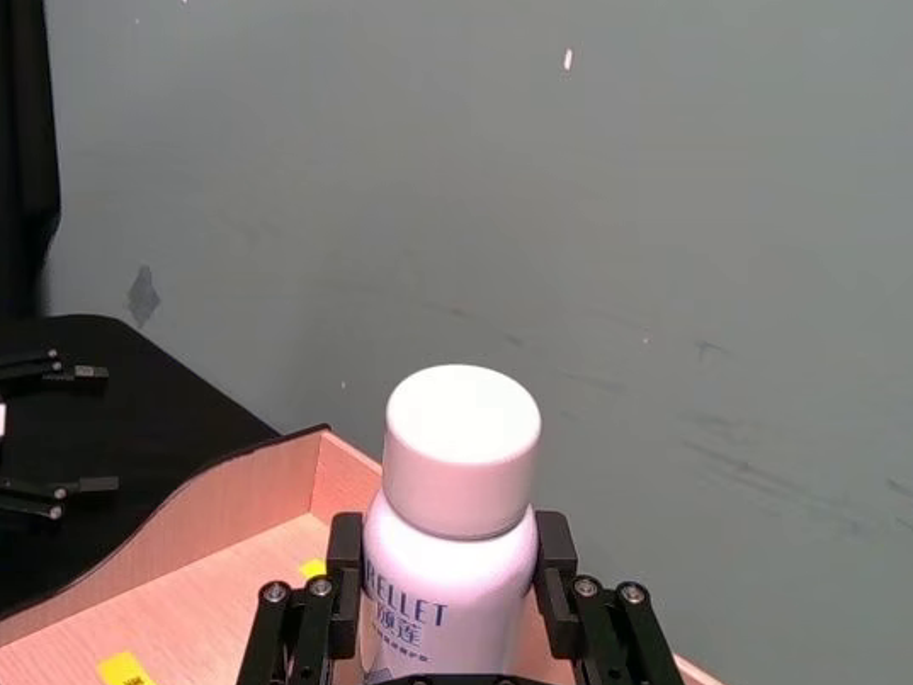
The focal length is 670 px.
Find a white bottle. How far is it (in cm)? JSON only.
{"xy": [449, 520], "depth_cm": 13.6}
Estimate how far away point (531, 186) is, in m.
0.438
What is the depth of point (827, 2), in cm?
32.0
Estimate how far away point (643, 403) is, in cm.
41.1
